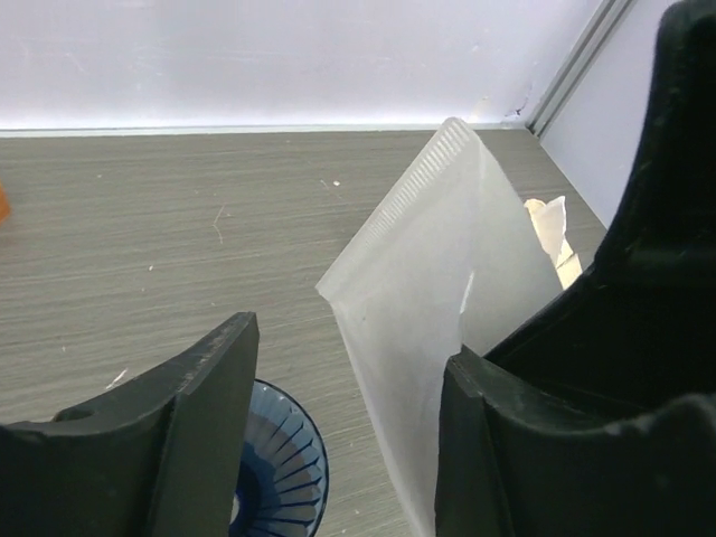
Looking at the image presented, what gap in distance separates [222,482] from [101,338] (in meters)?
0.380

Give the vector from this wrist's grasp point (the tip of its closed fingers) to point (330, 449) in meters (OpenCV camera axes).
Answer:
(-0.016, 0.141, 0.276)

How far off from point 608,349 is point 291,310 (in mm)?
420

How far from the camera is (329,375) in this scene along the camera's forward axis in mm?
468

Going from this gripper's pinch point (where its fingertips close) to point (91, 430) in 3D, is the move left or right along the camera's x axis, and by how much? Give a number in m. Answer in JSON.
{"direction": "left", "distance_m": 0.024}

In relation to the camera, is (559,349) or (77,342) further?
(77,342)

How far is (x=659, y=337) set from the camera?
91mm

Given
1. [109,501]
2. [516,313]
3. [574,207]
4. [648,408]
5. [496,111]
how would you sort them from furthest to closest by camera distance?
[496,111] → [574,207] → [516,313] → [648,408] → [109,501]

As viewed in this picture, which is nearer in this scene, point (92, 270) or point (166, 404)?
point (166, 404)

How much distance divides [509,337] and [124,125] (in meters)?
0.620

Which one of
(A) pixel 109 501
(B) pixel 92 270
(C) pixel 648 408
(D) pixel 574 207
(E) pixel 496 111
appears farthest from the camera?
(E) pixel 496 111

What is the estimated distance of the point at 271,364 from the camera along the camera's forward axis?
459mm

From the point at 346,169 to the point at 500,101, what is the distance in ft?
1.090

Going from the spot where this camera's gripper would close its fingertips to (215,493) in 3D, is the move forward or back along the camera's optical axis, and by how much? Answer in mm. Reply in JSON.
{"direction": "back", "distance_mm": 47}

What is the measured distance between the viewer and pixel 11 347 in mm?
403

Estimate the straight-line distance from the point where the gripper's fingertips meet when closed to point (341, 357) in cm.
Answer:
34.2

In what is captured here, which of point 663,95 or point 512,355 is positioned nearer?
point 663,95

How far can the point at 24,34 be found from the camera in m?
0.493

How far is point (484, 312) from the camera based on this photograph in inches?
4.97

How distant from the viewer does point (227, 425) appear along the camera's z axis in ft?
0.374

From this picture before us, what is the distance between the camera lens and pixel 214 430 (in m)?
0.101

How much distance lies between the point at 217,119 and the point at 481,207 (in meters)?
0.603

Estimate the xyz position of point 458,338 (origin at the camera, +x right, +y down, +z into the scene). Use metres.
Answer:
(0.026, 0.018, 0.128)

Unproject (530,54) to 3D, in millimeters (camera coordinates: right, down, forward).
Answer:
(269, -334, 762)

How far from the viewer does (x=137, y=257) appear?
49.1cm

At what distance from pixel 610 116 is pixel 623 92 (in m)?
0.039

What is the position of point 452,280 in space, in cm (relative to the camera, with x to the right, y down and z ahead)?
(2.5, 0.3, 12.9)
